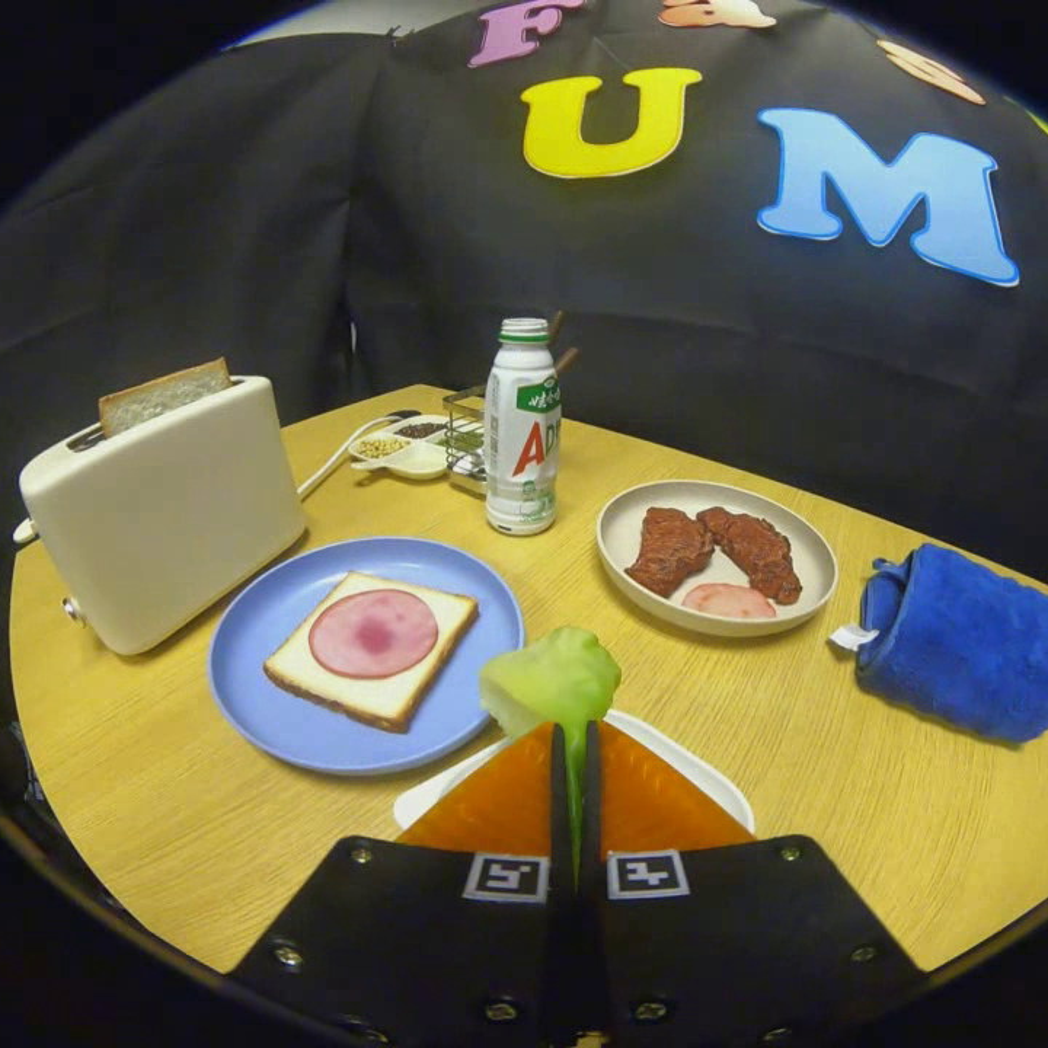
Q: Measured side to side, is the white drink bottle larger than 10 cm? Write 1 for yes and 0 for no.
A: 0
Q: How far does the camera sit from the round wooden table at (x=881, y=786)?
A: Roughly 18.8 cm
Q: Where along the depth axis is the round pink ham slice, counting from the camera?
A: Roughly 26.3 cm
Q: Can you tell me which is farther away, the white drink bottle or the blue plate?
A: The white drink bottle
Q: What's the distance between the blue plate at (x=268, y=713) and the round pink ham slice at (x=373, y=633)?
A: Roughly 9.2 cm
